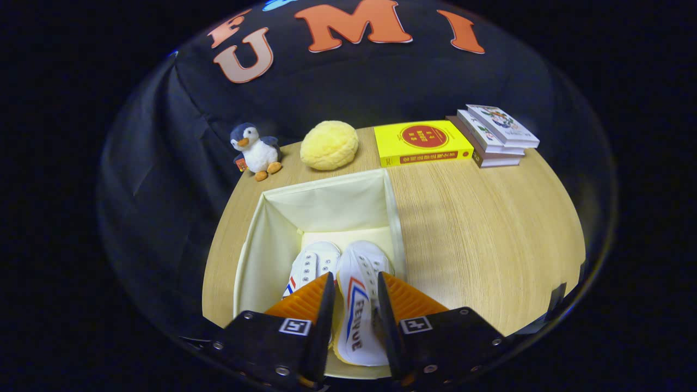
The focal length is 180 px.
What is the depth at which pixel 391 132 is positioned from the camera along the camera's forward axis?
1.586ft

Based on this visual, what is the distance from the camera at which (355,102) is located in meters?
0.571

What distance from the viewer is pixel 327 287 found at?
0.382ft

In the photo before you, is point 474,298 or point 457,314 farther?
point 474,298

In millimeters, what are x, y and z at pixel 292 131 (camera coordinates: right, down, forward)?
(-281, -367, 705)

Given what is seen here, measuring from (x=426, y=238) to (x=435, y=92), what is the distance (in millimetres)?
596

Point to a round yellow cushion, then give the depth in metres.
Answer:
(330, 145), 0.408 metres

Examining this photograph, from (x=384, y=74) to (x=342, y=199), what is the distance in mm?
561

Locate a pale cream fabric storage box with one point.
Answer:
(326, 204)

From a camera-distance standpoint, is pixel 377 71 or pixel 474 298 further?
pixel 377 71

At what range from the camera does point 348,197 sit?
0.246 metres

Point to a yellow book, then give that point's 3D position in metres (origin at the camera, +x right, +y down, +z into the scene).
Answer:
(422, 142), at (0.177, -0.182, 0.424)

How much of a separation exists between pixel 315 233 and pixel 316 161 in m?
0.208

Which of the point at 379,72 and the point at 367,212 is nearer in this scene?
the point at 367,212

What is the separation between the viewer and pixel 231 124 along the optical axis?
2.100ft

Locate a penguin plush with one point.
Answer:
(256, 149)

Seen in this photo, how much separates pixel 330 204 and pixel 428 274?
0.693 ft

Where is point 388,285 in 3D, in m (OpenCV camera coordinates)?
(0.024, 0.069, 0.117)

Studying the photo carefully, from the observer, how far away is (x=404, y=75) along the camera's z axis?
1.485 feet

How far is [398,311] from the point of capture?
8.2 centimetres

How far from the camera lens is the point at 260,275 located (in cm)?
20.6
